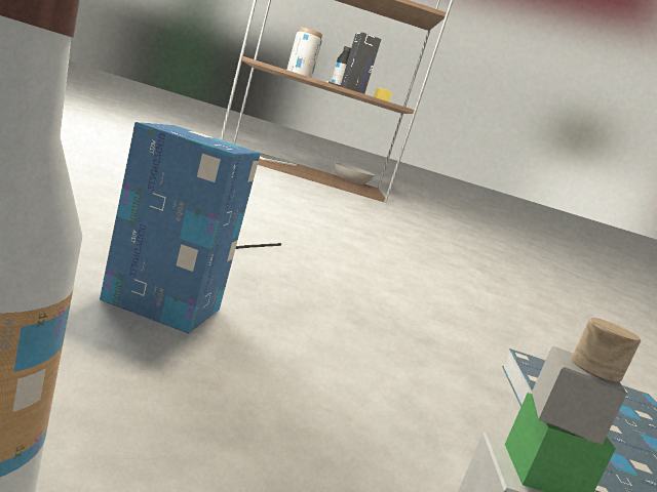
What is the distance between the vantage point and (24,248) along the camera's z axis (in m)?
0.182

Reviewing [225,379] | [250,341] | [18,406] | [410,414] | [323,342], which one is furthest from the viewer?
[323,342]

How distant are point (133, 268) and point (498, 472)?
12.95 inches

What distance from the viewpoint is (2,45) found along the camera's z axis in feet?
0.559

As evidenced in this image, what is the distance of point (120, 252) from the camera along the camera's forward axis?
1.477 ft

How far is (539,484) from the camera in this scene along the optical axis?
28.4 cm

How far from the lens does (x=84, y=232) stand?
61.7cm

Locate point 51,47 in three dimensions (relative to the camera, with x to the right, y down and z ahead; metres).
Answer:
(-0.096, -0.069, 0.178)

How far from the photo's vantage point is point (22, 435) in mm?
210

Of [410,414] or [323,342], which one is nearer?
[410,414]

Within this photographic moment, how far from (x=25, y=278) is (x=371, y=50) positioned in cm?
160.6

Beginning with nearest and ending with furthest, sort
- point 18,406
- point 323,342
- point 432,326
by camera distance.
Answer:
point 18,406 → point 323,342 → point 432,326

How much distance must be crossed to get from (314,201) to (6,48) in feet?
3.733

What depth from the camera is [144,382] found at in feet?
1.199

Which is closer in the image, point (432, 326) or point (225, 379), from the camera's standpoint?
point (225, 379)

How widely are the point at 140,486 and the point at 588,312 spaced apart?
3.139 ft

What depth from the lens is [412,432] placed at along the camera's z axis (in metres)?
0.407

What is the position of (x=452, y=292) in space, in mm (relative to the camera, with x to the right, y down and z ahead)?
(204, 77, 849)

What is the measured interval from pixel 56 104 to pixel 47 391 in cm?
11.9

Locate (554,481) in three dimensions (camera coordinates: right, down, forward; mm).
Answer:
(125, 130, 283)

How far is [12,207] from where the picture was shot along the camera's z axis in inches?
7.04

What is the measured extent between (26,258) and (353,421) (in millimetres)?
281
